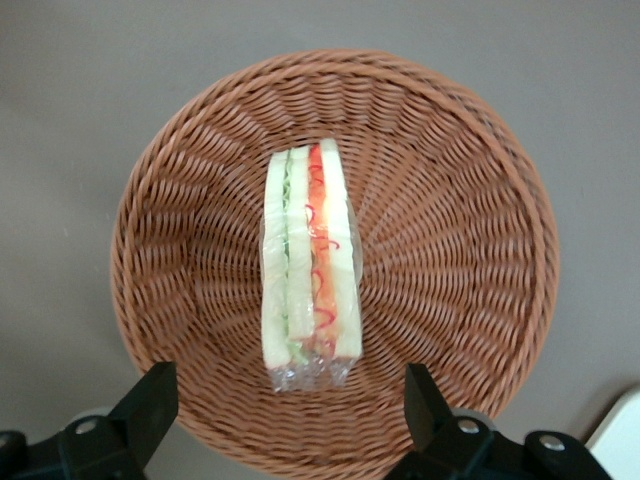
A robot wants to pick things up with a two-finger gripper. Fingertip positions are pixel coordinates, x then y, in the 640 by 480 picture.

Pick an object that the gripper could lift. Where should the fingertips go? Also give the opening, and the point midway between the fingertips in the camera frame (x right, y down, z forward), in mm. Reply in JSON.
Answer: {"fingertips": [[246, 315], [378, 286]], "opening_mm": 72, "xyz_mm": [-6, 30, 205]}

